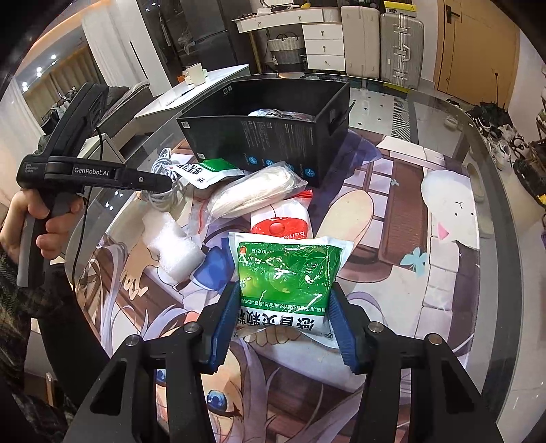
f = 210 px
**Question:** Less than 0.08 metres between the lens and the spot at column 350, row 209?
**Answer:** No

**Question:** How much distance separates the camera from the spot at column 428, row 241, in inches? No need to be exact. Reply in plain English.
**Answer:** Along the camera's viewing axis, the spot at column 428, row 241 is 6 inches out.

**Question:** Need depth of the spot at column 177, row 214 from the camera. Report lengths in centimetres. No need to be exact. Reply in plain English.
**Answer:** The distance from the camera to the spot at column 177, row 214 is 21 centimetres.

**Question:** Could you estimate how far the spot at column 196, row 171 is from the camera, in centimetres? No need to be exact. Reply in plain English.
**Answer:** The z-distance from the camera to the spot at column 196, row 171 is 19 centimetres.

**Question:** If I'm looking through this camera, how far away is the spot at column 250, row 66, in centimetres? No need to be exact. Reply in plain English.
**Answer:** The range from the camera to the spot at column 250, row 66 is 167 centimetres.

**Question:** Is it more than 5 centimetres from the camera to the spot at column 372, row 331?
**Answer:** Yes

